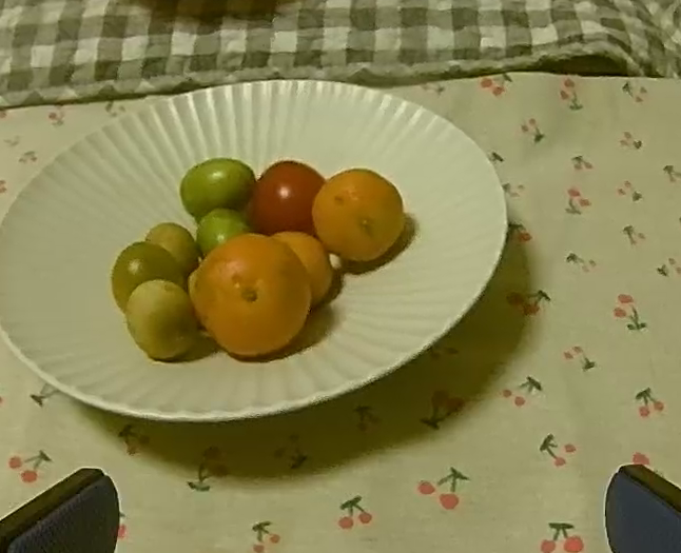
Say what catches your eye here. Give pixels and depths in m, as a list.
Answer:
- plate [111, 360]: 0.272 m
- heaped fruit [248, 265]: 0.266 m
- desk [680, 402]: 0.272 m

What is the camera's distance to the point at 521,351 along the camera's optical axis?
298mm

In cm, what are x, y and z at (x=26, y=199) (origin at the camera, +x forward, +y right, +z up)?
(33.1, -14.0, 3.5)

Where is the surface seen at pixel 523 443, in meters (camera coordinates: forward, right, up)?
(0.266, 0.064, -0.059)

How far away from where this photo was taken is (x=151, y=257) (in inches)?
11.53

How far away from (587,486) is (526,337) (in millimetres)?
72

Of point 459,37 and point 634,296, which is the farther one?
point 459,37

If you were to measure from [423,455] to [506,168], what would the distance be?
0.181m

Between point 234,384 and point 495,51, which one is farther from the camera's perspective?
point 495,51

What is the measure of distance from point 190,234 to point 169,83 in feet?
0.527

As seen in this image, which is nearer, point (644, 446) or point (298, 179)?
point (644, 446)

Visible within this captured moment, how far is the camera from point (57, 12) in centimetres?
46.4

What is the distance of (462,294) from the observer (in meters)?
0.272

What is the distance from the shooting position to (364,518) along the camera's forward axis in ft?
0.812

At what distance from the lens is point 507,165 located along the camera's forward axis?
393 millimetres

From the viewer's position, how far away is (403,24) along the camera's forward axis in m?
0.446

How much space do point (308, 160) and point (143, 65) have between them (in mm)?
150

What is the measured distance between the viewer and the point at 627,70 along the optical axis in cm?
41.5
